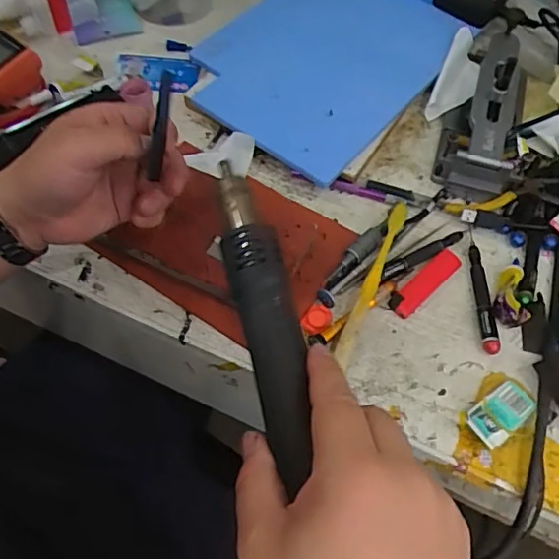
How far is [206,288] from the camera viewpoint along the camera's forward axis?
47.2 centimetres

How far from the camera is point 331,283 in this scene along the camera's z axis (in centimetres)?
48.5

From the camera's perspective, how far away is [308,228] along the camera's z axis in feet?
1.64

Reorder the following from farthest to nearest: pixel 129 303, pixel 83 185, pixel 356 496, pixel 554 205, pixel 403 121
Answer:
pixel 403 121 → pixel 554 205 → pixel 129 303 → pixel 83 185 → pixel 356 496

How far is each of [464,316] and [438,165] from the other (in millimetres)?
157

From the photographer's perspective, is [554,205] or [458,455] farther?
[554,205]

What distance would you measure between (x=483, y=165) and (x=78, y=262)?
1.251 feet

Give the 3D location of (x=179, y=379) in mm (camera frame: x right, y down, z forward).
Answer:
(-104, 104, 590)

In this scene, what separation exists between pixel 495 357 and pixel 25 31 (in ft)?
1.98

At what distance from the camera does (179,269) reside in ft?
1.51

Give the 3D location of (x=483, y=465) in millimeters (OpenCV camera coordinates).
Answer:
(152, 138, 421)

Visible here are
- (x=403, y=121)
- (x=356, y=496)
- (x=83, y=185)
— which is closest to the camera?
(x=356, y=496)

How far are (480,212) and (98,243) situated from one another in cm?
34.9

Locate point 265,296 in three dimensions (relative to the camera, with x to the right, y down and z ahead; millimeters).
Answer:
(-8, 9, 312)

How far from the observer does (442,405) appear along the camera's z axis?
1.456 feet

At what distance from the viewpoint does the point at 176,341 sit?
46.7cm

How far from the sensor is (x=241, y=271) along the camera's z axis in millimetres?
321

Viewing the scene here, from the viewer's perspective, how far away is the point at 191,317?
472mm

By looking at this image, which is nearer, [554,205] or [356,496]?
[356,496]

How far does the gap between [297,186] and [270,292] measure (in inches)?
10.35

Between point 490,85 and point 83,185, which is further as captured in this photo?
point 490,85

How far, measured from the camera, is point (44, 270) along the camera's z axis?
0.49 meters

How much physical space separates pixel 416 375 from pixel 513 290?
0.11 m
